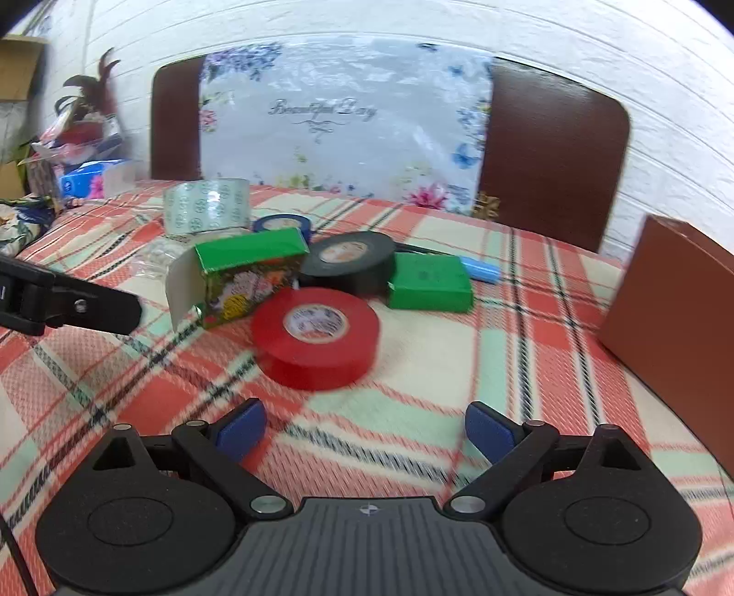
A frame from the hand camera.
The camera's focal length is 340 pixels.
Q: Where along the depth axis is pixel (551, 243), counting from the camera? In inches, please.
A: 15.2in
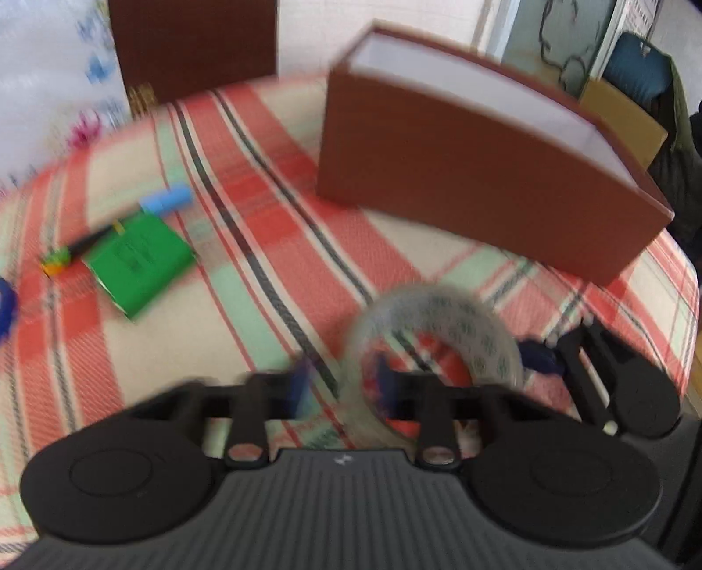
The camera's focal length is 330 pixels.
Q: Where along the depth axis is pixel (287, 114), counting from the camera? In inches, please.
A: 12.2in
